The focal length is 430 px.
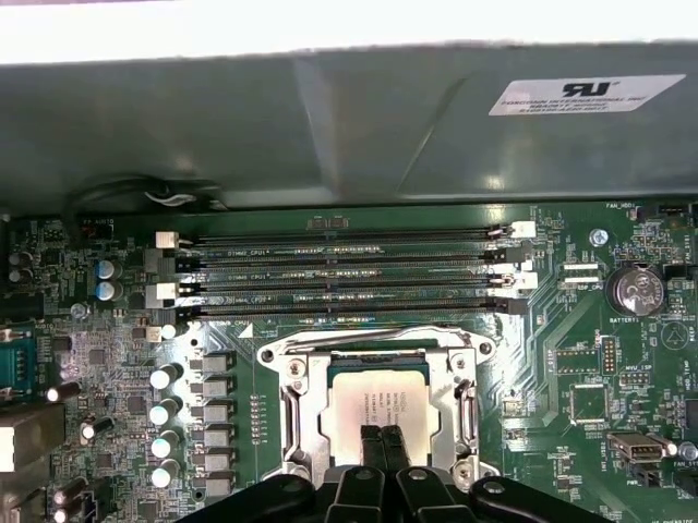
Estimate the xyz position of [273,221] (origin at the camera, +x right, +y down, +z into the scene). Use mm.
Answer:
(-32, -20, 188)

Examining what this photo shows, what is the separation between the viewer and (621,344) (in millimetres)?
188

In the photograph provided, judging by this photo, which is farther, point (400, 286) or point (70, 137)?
point (400, 286)

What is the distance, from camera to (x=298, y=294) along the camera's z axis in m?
0.19

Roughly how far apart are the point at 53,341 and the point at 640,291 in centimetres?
25.4

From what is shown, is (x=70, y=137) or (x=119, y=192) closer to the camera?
(x=70, y=137)

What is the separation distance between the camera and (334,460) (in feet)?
0.59

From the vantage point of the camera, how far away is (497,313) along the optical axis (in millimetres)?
187

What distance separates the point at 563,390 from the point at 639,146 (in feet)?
0.37

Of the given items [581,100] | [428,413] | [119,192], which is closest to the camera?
[581,100]

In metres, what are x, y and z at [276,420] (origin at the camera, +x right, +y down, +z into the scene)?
(-0.031, 0.066, 0.186)

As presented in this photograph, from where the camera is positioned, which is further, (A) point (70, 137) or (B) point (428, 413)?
(B) point (428, 413)

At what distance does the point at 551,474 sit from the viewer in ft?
0.61

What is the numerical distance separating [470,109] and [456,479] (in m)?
0.16

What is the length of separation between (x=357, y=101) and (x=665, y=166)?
0.12 metres

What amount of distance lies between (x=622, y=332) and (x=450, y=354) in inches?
3.06

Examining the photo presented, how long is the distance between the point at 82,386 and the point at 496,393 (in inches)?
7.11

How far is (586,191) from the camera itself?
17.9cm

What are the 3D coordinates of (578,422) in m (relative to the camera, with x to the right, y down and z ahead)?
(0.101, 0.068, 0.187)

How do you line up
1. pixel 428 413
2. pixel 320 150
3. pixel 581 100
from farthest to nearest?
pixel 428 413 > pixel 320 150 > pixel 581 100

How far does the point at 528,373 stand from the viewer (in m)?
0.19

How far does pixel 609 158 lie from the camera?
12.8 centimetres

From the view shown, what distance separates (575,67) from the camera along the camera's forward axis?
0.07 metres
